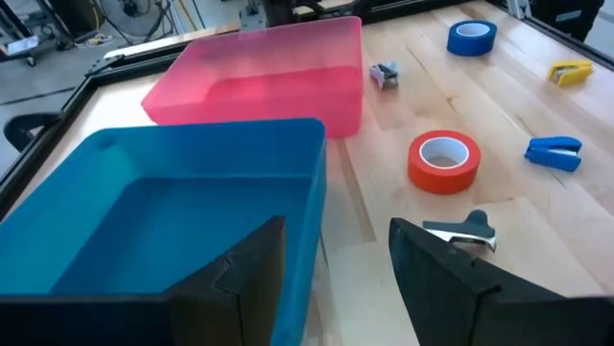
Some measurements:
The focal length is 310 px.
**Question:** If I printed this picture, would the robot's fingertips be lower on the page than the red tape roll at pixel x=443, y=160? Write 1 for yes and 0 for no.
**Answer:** 1.

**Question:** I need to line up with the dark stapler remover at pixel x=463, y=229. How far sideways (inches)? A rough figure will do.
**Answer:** Something like 4 in to the right.

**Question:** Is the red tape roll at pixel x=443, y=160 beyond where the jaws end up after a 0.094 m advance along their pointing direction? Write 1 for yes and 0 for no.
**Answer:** 1

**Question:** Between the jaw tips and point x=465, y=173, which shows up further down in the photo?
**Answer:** In the photo, the jaw tips appear further down.

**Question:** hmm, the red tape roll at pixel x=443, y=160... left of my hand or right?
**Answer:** That's right.

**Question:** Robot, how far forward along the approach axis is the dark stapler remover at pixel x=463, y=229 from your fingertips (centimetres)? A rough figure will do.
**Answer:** 10 cm from the fingertips.

